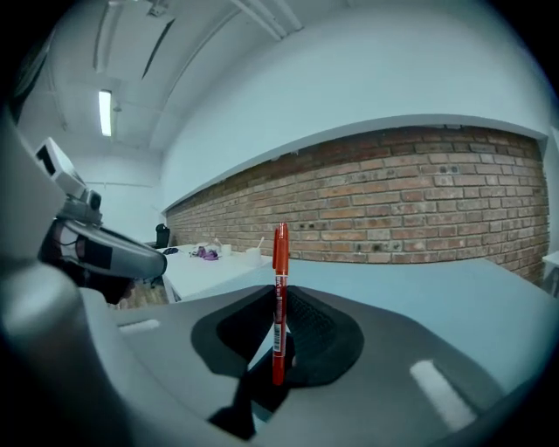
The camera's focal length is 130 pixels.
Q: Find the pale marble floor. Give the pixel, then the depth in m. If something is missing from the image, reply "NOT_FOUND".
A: NOT_FOUND
Q: Is the spot at pixel (329, 257) less than 1 m out from the lens? (Y/N)
A: Y.
Q: Find a marker. Give the pixel, then the depth in m. If something is missing from the image, reply "NOT_FOUND".
A: (279, 278), 0.108 m
